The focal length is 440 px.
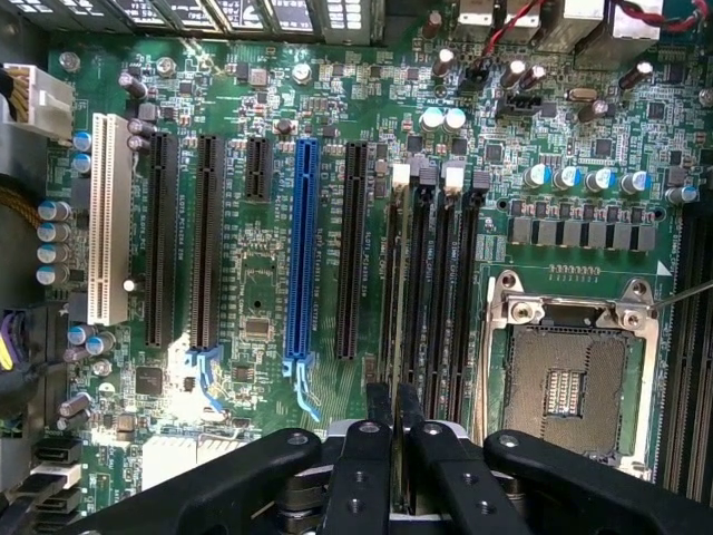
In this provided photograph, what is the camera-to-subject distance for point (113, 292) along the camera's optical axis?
0.177 m

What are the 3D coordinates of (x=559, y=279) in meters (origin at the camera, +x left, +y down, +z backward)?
(-0.087, 0.003, -0.186)

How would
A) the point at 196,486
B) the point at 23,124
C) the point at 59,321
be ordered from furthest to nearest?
the point at 59,321
the point at 23,124
the point at 196,486

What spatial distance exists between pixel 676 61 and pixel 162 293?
234 mm

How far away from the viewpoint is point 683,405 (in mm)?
187

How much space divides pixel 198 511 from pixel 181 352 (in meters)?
0.125

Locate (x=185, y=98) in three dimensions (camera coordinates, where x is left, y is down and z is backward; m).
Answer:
(0.072, -0.074, -0.185)

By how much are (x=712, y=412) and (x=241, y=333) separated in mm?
207

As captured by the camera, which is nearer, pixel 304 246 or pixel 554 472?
pixel 554 472

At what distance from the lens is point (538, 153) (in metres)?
0.183

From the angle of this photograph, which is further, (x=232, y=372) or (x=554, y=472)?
(x=232, y=372)

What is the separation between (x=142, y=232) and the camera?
0.617 feet

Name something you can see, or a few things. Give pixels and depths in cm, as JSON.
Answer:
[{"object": "motherboard", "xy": [256, 278], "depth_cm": 18.8}, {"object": "ram", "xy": [394, 290], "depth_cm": 18.6}, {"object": "silver CPU socket", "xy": [569, 378], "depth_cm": 18.7}]

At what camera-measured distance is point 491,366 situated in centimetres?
18.8

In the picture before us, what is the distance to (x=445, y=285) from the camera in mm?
184

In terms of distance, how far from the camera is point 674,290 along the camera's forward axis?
0.185 metres

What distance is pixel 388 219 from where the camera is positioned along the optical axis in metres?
0.185

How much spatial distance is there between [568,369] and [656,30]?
0.132m
